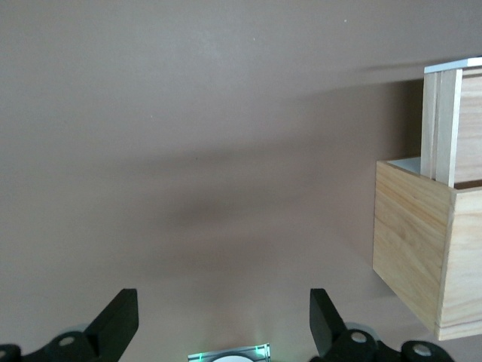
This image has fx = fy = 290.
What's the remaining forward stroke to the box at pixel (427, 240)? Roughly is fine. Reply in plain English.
Along the gripper's pointing direction, the box at pixel (427, 240) lies ahead of the fingertips by 31 cm.
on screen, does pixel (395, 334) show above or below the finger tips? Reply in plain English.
Pixel (395, 334) appears below the finger tips in the picture.
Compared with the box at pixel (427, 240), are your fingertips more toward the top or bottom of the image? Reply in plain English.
The fingertips are closer to the bottom edge than the box at pixel (427, 240).
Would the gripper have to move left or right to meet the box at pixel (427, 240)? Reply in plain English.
To center on the box at pixel (427, 240), the arm must translate right.
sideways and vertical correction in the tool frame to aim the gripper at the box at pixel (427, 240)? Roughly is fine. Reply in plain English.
In the gripper frame, pointing the fingers straight at the box at pixel (427, 240) calls for a shift of 31 cm to the right and 6 cm down.
